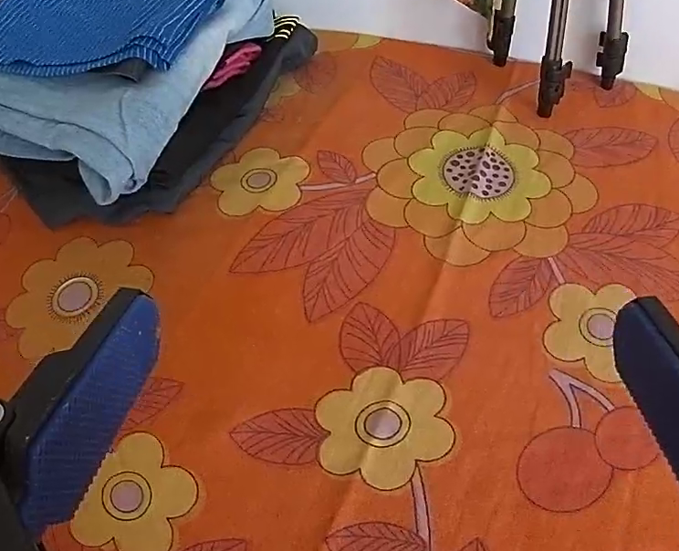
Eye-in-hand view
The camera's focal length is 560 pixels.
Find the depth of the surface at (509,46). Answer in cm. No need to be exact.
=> 49 cm.
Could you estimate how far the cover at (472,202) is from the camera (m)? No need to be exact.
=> 0.37 m.
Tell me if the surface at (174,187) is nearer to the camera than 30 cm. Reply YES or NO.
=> NO.
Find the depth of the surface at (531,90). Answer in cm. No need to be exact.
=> 46 cm.
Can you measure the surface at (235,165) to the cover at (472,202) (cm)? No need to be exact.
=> 18 cm.
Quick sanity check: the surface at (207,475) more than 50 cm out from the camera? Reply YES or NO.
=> NO.
